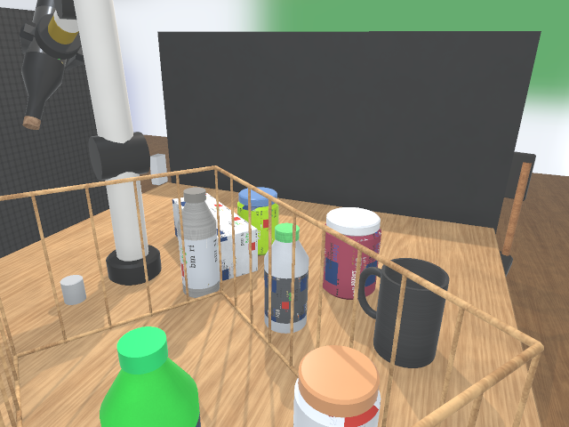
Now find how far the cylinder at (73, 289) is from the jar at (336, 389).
0.439 m
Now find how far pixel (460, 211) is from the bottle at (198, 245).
0.599 m
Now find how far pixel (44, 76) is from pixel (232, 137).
0.420 m
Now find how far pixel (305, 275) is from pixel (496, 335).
0.259 m
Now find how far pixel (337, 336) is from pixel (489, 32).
0.632 m
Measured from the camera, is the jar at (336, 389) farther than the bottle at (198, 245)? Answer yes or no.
No
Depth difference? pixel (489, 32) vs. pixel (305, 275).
0.256 m
